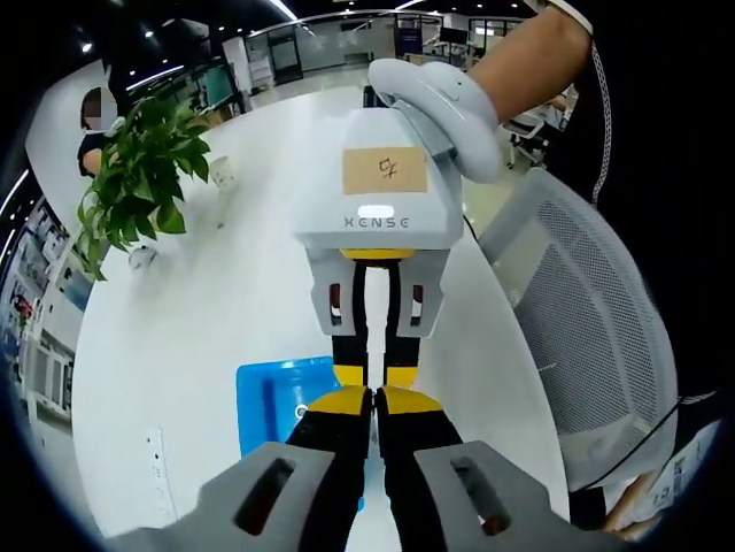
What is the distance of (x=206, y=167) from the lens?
0.397m

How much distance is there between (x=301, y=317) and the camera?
1.057 feet

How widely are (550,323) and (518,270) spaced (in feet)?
0.340

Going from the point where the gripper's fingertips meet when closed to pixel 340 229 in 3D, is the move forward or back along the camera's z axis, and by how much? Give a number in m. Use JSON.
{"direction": "back", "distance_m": 0.044}

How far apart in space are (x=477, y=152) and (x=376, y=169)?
0.113 feet

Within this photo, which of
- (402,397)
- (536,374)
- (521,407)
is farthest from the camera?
(536,374)

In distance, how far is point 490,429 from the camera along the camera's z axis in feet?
0.716

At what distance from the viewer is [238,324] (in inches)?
12.67

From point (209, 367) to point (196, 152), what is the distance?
1.281 feet

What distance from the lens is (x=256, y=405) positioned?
235 millimetres

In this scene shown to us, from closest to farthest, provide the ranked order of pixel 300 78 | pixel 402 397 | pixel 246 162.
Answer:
pixel 402 397
pixel 246 162
pixel 300 78

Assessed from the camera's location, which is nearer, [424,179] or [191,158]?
[424,179]

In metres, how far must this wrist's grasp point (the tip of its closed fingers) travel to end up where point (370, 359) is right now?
0.174

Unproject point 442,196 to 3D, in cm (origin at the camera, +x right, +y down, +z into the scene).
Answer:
(2.2, -2.5, 7.0)

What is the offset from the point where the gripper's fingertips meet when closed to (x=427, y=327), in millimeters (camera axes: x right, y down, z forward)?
(32, -27, 33)

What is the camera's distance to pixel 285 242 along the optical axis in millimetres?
407

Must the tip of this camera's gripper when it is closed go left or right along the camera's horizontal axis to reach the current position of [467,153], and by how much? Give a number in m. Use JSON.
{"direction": "right", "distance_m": 0.028}

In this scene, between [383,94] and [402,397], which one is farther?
[402,397]

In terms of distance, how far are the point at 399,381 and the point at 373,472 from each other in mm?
154

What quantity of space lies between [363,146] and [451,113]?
1.21 inches

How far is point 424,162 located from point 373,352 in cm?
25.6

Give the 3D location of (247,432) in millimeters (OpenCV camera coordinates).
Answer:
(-135, 168, 197)

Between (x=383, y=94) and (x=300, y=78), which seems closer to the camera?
(x=383, y=94)

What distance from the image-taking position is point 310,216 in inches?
2.81

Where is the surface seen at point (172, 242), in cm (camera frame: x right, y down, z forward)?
(-50.4, -8.8, 45.7)

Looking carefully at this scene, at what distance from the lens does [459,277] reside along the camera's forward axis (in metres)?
0.339

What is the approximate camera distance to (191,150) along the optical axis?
0.302 metres
